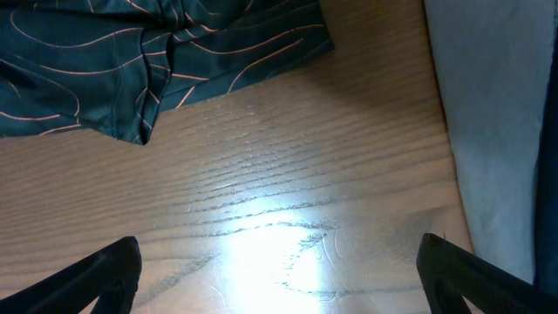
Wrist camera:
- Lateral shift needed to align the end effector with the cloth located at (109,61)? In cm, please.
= 11.1 to the left
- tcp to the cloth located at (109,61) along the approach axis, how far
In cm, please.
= 12.1
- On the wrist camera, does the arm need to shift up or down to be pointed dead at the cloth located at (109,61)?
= up
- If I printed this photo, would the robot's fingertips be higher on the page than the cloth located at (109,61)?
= no
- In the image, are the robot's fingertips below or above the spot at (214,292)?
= above
